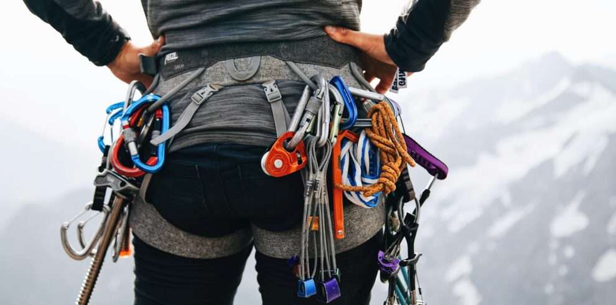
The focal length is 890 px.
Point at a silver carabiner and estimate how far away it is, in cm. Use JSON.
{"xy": [323, 109], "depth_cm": 119.8}
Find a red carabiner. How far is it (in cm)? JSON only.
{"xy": [121, 144], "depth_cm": 131.2}
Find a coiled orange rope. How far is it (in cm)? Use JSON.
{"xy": [387, 151], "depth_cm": 123.3}
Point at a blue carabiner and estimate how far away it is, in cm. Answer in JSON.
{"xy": [163, 130], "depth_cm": 126.7}
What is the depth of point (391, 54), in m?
1.314
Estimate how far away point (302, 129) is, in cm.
118.1
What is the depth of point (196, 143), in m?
1.243
